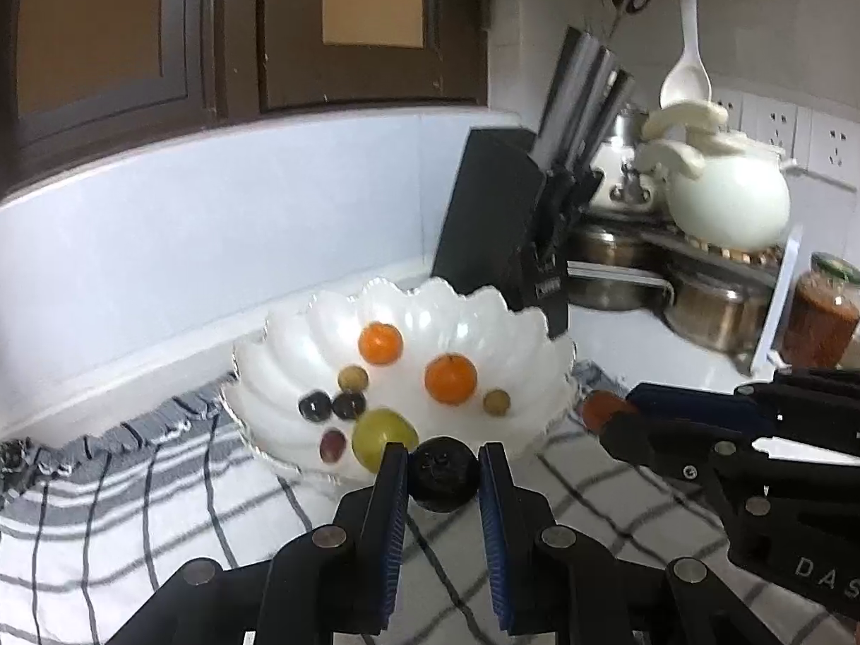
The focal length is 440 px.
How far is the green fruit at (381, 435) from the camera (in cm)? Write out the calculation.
Physical size ≈ 4.3 cm
Endpoints: (354, 453), (406, 420)
Apparent size = √((406 − 354)² + (453 − 420)²) = 62 px
Depth = focal length × physical size / apparent size = 440 × 4.3 / 62 = 30.5 cm
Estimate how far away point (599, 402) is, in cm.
15.5
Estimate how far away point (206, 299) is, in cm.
40.0
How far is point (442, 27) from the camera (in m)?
0.503
